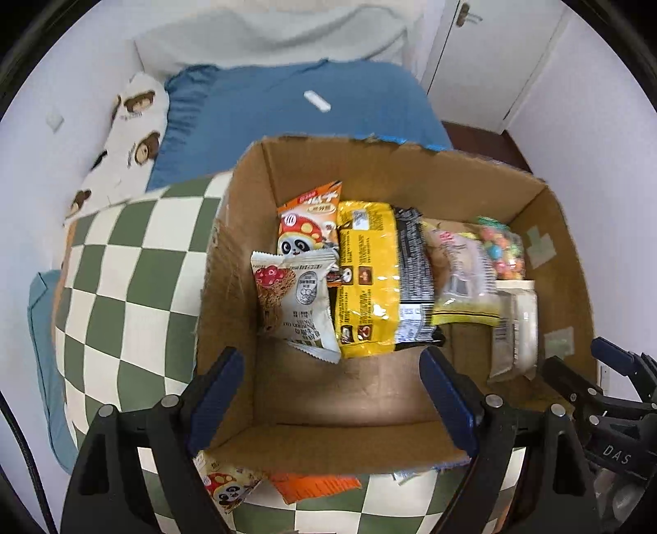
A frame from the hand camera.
How far does the camera sit from the packets @ (296, 484) (cm)? Answer: 18.2
Check: the checked cloth @ (122, 267) nearer than 20 cm to camera? Answer: No
I'd like the distance from the camera to the surface at (538, 279). Answer in cm. Answer: 22.1
What's the camera depth reading for the surface at (431, 262) (cm)? Answer: 24.4
Quick check: how far is the packets @ (296, 484) from the surface at (245, 167) (cm)? Answer: 29.3
Need the closer of the surface at (414, 446) and the surface at (245, 167) to the camera. Answer: surface at (414, 446)
Check whether the distance from the camera to the surface at (522, 362) is below 8.9 cm. Answer: No
